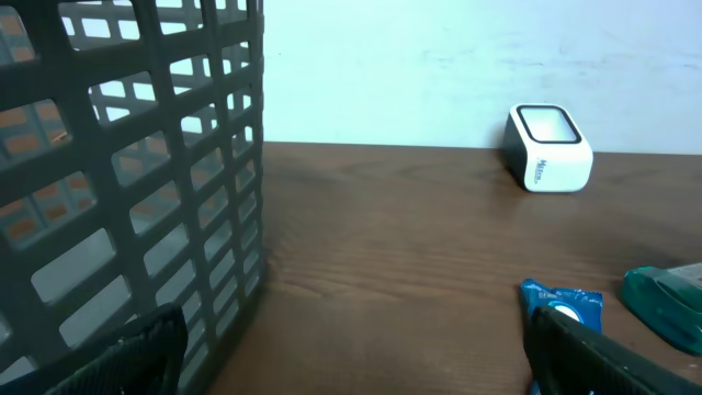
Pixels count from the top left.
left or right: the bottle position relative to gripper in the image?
right
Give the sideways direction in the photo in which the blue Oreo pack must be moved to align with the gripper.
left
